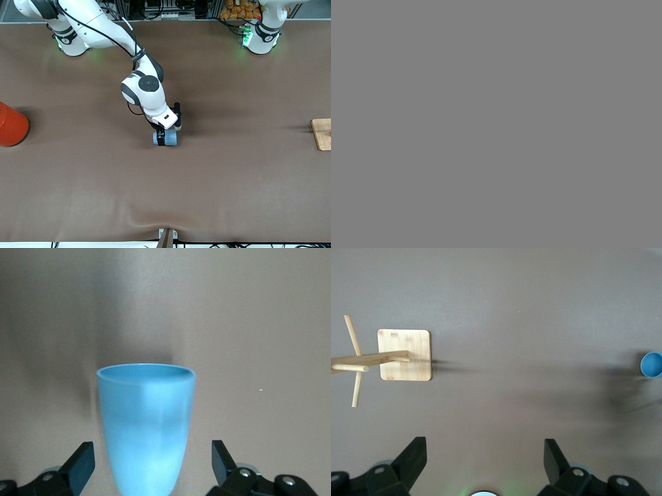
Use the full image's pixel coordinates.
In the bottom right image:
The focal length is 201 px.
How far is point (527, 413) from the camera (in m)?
0.669
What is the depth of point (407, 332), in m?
0.614
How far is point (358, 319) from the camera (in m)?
0.615
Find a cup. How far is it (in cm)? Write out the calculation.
Pixel: (651, 364)
Opposite edges: (650, 352), (650, 377)
Size in pixels = 377 − 352 = 25 px
Actual size ≈ 8.2 cm
Distance = focal length × actual size ÷ size in pixels = 201 × 8.2 ÷ 25 = 65.9 cm
